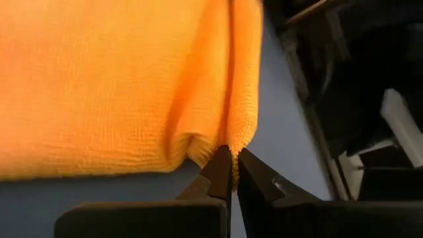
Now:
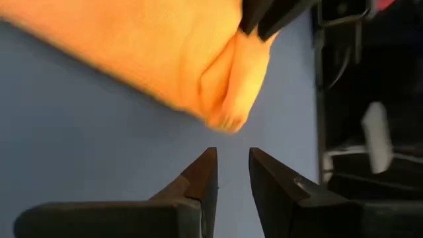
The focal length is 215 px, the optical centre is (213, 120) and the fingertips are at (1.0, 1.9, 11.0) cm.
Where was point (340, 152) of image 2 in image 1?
[368, 149]
